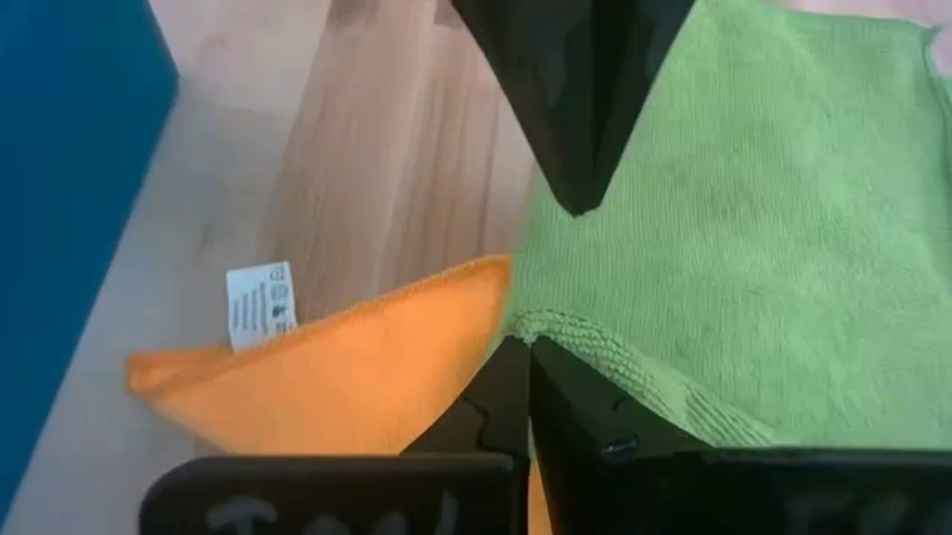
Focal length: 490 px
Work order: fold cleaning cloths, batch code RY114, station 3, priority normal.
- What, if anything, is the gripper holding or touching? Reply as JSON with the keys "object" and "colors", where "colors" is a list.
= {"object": "cloth", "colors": ["green", "orange"]}
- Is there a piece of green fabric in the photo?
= Yes, there is.
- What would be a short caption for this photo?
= Gripper over colorful cloths on a wooden surface
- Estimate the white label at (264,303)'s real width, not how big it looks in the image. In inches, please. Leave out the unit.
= 0.8
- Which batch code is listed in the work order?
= The batch code listed is RY114.
